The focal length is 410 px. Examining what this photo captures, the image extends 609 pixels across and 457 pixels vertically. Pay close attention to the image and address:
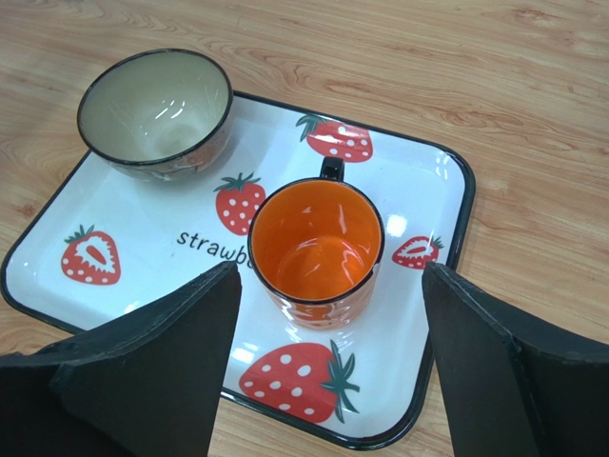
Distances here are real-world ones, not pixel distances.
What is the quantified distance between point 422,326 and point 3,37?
58.7 cm

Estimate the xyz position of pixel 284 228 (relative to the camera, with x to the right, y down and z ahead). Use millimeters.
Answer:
(-14, 0, 307)

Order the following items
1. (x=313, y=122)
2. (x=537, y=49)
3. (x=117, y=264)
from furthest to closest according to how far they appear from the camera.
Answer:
(x=537, y=49) > (x=313, y=122) > (x=117, y=264)

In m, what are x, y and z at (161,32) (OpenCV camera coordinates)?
(-0.172, -0.236, 0.503)

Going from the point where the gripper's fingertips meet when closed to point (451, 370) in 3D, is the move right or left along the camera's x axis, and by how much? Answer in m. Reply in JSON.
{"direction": "right", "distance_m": 0.032}

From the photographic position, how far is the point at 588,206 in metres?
0.353

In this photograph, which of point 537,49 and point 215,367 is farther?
point 537,49

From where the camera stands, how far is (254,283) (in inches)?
13.54

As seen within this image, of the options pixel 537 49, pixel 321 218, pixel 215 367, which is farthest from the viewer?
pixel 537 49

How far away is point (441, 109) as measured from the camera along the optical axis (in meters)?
0.417

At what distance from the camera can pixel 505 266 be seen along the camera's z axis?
335 millimetres

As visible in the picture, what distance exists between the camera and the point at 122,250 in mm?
368

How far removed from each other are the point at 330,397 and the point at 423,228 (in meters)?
0.159

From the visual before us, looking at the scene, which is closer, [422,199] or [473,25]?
[422,199]

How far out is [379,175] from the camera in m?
0.381

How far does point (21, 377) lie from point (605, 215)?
42.6cm

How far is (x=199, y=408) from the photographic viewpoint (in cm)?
10.8

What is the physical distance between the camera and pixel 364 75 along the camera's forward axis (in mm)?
447

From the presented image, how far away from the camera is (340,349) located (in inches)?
12.32

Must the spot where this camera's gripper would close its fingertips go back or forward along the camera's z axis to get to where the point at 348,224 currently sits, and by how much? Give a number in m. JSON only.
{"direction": "forward", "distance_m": 0.162}

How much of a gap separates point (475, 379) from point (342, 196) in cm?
20.2

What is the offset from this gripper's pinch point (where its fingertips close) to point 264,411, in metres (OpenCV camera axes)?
(-0.037, 0.110, 0.137)

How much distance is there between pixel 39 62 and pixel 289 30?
293 mm

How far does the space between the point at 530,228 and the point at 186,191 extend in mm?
315

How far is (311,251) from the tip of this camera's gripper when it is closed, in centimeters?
19.3

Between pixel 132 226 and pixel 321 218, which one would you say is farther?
pixel 132 226

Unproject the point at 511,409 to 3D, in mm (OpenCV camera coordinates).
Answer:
(39, 34, 73)
